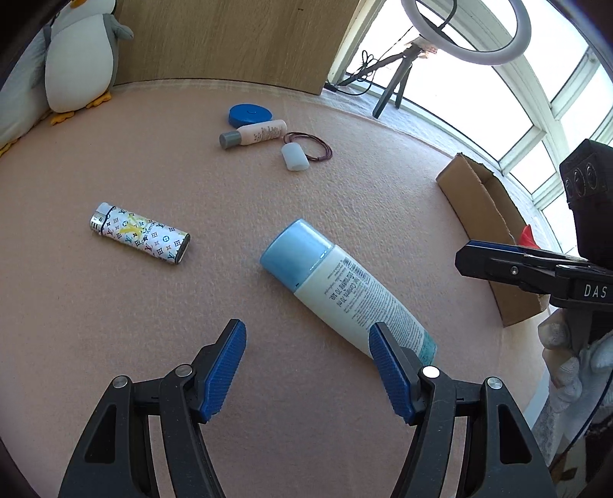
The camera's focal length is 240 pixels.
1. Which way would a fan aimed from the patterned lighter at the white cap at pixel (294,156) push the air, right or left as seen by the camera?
right
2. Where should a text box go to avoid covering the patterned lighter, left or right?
right
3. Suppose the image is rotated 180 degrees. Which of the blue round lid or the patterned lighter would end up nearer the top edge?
the patterned lighter
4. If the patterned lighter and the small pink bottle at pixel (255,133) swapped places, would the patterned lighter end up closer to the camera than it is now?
no
